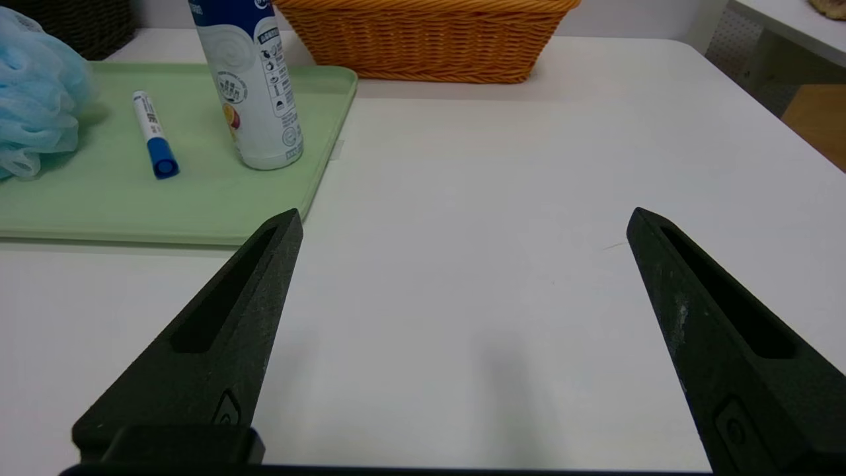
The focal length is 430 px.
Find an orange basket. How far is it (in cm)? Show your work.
Pixel: (429, 39)
Edge pixels: (302, 41), (548, 41)
Apparent size = 548 − 302 = 246 px
Actual size ≈ 24.1 cm
Depth = focal length × actual size ÷ apparent size = 430 × 24.1 ÷ 246 = 42.1 cm
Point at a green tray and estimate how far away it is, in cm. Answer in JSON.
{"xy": [199, 205], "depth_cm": 29.0}
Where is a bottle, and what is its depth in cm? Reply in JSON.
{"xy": [254, 86], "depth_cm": 27.6}
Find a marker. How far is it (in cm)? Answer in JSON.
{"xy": [153, 131], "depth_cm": 33.5}
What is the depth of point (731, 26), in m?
0.813
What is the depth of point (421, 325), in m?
0.221
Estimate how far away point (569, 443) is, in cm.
17.8
